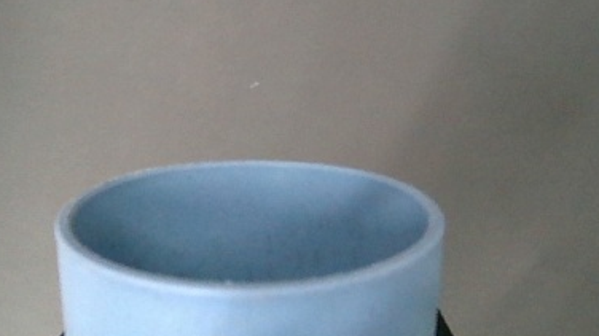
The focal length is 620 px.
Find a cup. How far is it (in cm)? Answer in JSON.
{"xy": [250, 300], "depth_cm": 8.8}
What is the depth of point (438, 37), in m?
0.530
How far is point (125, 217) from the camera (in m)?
0.144
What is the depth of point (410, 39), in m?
0.536
